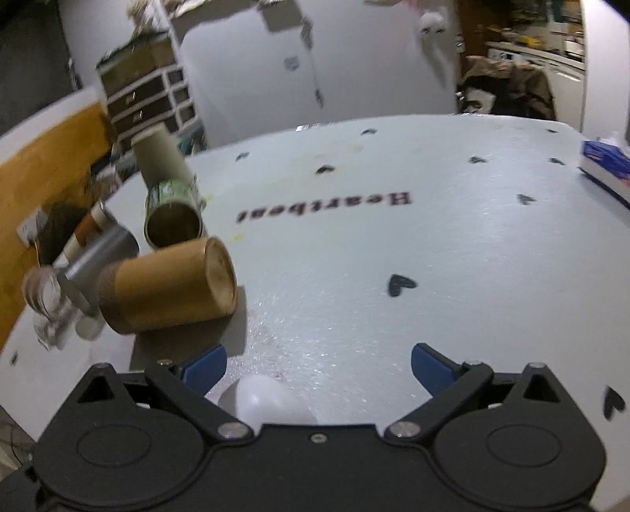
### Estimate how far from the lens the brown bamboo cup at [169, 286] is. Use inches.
Looks like 8.3 inches.

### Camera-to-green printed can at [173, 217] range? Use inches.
I'd say 12.8 inches.

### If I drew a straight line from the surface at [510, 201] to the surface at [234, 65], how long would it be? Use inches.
That's roughly 47.6 inches.

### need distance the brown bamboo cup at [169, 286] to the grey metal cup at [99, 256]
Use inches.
Close to 6.6 inches.

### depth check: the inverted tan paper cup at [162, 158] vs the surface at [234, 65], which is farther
Farther: the surface at [234, 65]

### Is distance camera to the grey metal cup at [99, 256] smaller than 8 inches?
no

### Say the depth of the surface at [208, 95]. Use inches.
Depth: 42.2 inches.

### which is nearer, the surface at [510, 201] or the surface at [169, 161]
Looks like the surface at [510, 201].

